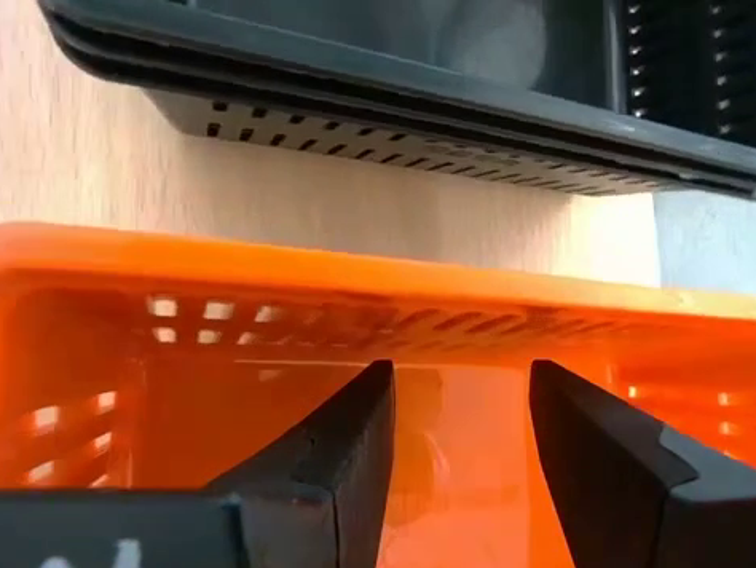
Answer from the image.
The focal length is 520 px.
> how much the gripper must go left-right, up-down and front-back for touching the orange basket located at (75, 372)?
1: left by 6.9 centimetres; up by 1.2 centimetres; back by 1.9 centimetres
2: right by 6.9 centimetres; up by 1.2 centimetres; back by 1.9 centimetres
1
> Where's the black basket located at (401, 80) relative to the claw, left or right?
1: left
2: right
1
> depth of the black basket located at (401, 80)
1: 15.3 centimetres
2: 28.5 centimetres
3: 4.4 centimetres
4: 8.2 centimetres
4
